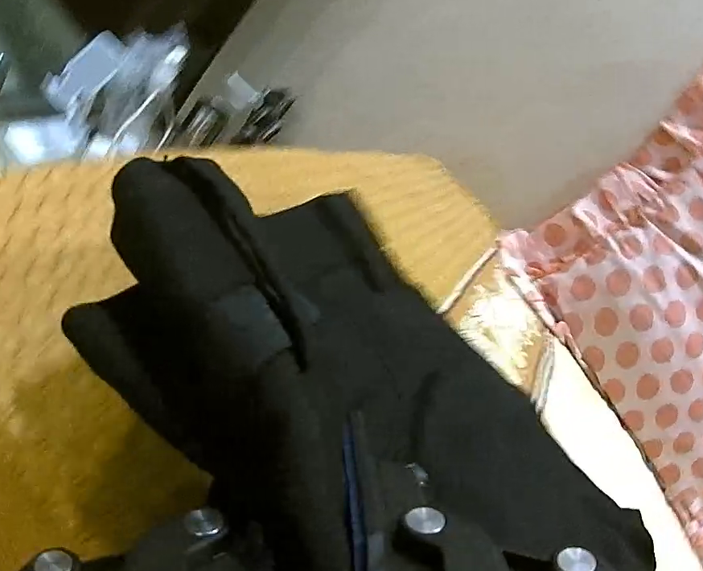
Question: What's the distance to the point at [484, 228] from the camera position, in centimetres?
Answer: I'd estimate 53.5 cm.

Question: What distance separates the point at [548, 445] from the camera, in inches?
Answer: Looks like 9.5 in.

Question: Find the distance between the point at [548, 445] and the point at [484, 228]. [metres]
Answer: About 0.331 m, straight-line.

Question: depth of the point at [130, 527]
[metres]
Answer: 0.109 m from the camera.

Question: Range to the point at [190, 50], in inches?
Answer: About 23.5 in.

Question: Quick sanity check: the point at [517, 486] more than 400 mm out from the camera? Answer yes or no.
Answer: No

